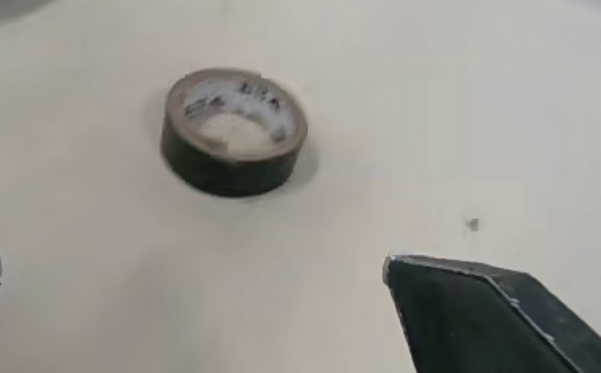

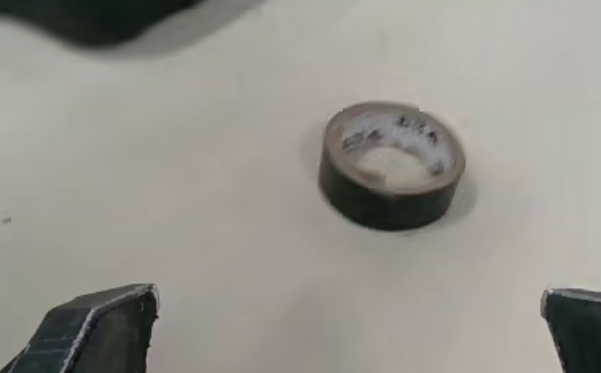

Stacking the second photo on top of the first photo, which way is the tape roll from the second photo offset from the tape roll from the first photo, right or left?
Right.
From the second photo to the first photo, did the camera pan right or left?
Right.
